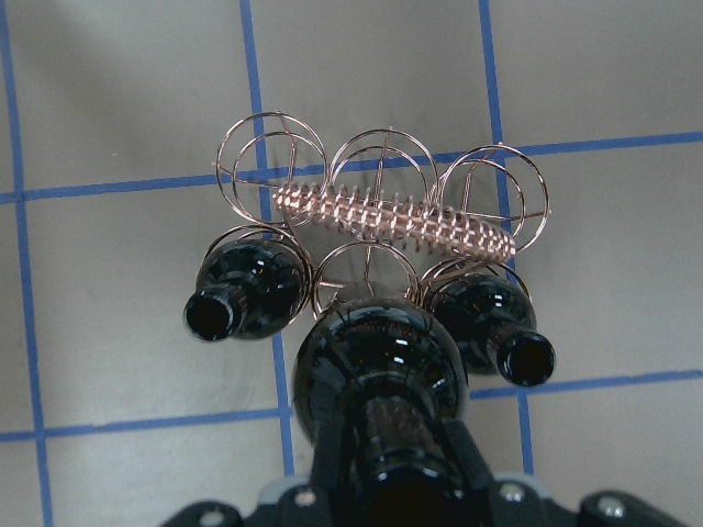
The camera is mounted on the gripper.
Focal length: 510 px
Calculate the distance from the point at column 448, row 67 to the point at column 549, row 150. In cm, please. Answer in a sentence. The distance from the point at column 448, row 67 to the point at column 549, row 150 is 13 cm.
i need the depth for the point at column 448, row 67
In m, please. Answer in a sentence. The z-distance from the camera to the point at column 448, row 67 is 0.51 m.
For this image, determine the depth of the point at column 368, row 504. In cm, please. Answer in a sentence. The point at column 368, row 504 sits 11 cm from the camera.
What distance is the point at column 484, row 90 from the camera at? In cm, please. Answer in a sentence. The camera is separated from the point at column 484, row 90 by 51 cm.
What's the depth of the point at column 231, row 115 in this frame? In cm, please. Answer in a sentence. The point at column 231, row 115 is at a depth of 50 cm.
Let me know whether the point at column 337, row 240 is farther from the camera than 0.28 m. Yep
